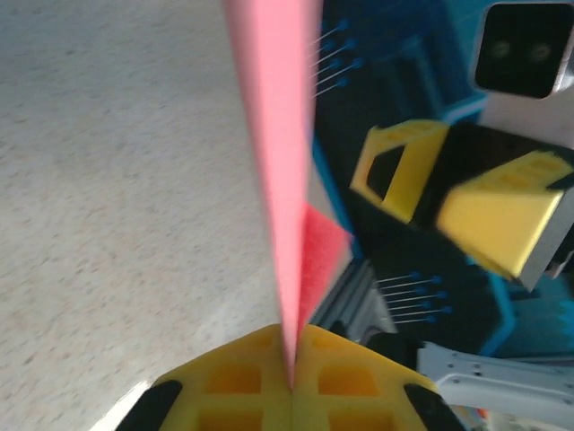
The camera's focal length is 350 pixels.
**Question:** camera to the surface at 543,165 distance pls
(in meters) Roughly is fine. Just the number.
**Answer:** 0.14

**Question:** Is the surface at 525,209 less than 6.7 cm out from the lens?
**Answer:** no

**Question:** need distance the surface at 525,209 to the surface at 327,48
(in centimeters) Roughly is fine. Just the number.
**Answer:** 64

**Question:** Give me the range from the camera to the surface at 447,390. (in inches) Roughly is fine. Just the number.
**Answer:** 16

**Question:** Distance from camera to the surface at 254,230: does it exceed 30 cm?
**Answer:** yes

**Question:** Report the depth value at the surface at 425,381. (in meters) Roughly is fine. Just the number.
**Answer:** 0.06

